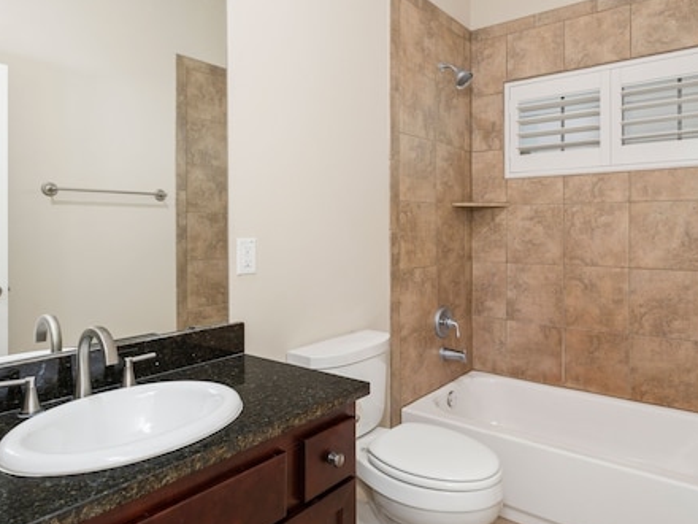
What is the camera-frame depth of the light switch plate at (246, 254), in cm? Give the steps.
Edge pixels: (245, 237), (246, 274)
Real size across the view ≈ 12.1 cm
Apparent size = √((246 − 245)² + (274 − 237)²) = 37 px
Focal length ≈ 480 px
Depth = focal length × real size / apparent size = 480 × 12.1 / 37 = 157.0 cm
